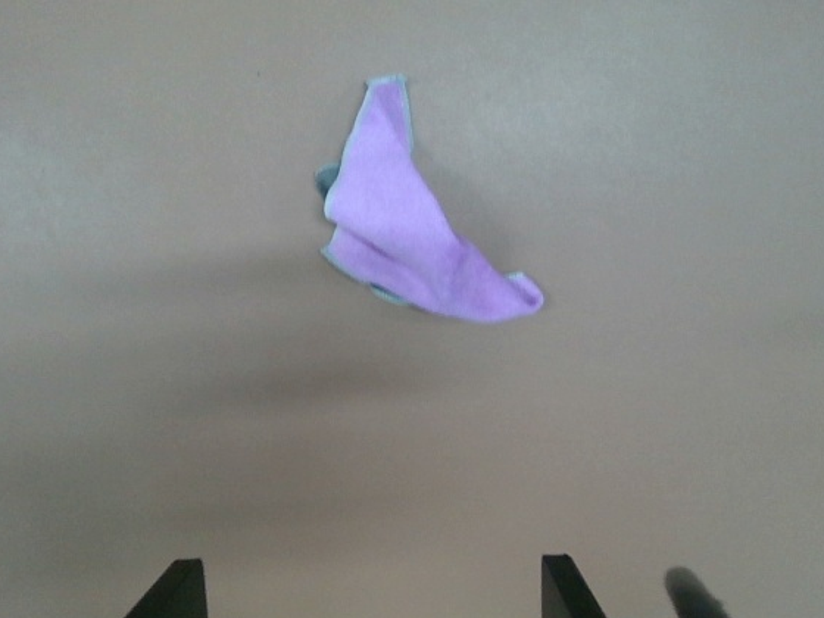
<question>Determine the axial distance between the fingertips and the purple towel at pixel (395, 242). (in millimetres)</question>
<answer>308 millimetres</answer>
